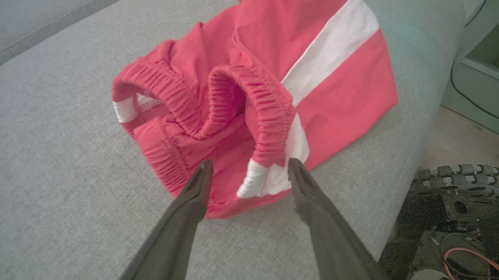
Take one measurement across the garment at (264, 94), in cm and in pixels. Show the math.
Actual size ≈ 14.4 cm
Opposite edges: (213, 18), (313, 167)
Apparent size = √((313 − 213)² + (167 − 18)²) = 179 px
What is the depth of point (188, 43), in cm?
12.6
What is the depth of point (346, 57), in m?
0.157
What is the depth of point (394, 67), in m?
0.219
